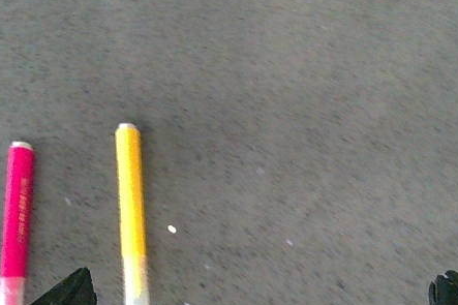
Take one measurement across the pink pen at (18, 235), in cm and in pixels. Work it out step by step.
True size ≈ 1.8 cm
Edges: (2, 234), (28, 236)
Size in pixels = sqrt((28 - 2)^2 + (236 - 234)^2) = 26 px
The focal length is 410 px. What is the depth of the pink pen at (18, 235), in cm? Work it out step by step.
Distance from the camera = focal length * true size / size in pixels = 410 * 1.8 / 26 = 28.4 cm
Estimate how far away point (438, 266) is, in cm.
28.2
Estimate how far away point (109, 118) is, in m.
0.322
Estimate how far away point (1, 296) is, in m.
0.279
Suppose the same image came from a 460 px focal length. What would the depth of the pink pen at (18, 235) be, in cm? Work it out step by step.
Distance from the camera = focal length * true size / size in pixels = 460 * 1.8 / 26 = 31.8 cm
